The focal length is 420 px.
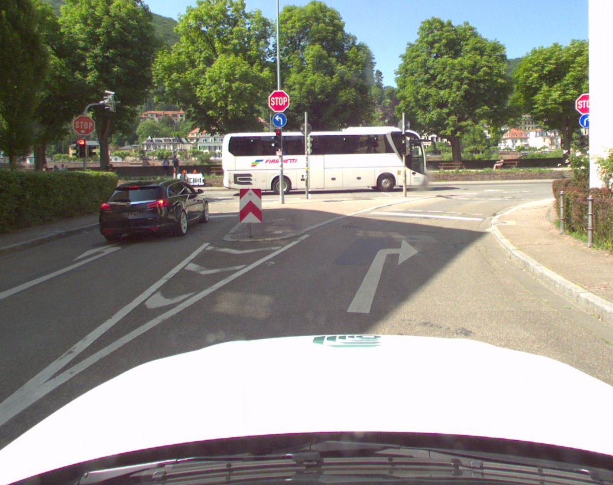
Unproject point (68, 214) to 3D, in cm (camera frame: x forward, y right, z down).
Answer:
(1530, -814, -103)

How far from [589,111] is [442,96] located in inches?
1120

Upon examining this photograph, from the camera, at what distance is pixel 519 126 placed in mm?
36872

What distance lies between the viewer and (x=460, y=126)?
117 ft

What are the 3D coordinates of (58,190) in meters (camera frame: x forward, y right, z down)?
(14.14, -7.89, -1.73)

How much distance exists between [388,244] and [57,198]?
11.2 meters

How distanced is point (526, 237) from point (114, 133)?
129ft

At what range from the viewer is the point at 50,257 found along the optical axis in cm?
927

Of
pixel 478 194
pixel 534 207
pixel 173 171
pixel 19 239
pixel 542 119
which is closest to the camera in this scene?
pixel 19 239

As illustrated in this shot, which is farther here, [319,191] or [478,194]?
[319,191]

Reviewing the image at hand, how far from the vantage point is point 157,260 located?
817 cm

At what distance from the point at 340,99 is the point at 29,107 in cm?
2139

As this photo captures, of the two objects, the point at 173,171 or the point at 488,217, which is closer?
the point at 488,217

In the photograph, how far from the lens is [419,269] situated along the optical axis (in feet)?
22.1

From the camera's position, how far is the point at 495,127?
3737 cm

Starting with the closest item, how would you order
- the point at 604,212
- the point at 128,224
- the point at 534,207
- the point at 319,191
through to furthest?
1. the point at 604,212
2. the point at 128,224
3. the point at 534,207
4. the point at 319,191

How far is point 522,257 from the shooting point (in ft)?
22.2

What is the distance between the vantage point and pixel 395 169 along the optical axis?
2390 cm

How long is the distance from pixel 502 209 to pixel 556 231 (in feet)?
22.5

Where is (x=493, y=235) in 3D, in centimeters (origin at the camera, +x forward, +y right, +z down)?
(959, 440, -16)

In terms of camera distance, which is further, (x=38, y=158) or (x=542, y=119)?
(x=542, y=119)

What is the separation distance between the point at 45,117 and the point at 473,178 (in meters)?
36.4

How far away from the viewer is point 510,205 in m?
16.3
